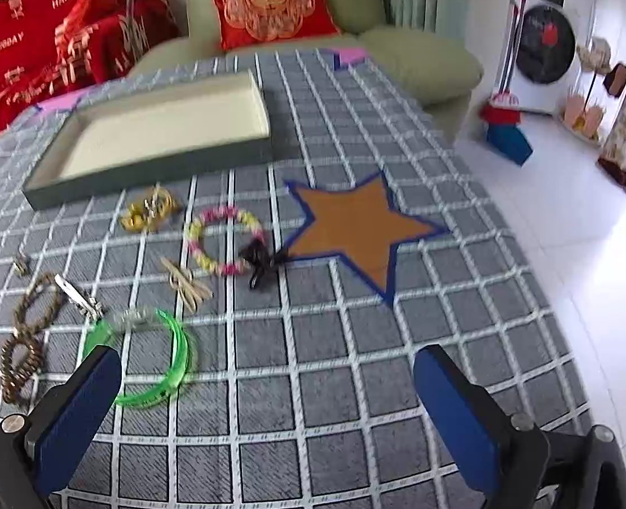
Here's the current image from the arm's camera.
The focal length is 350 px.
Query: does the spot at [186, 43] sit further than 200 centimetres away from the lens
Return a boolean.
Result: False
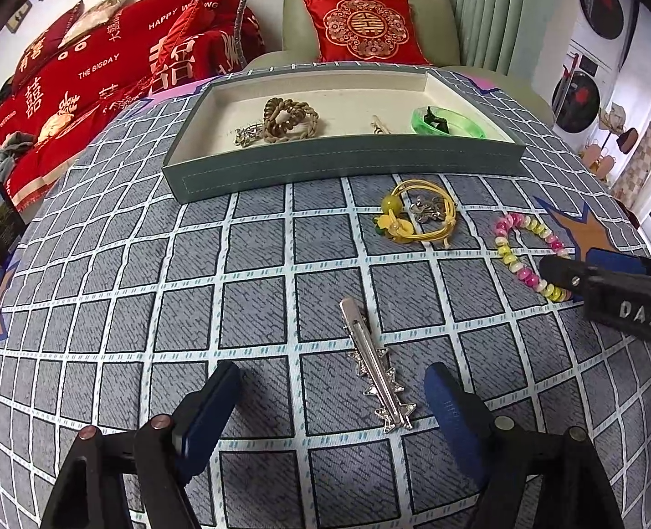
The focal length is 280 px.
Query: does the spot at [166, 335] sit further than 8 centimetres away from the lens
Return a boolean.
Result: True
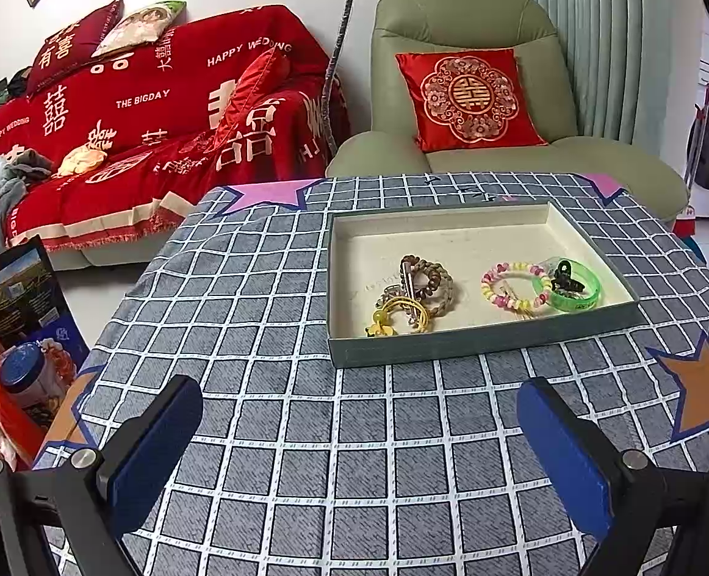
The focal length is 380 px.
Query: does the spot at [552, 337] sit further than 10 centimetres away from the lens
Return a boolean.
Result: True
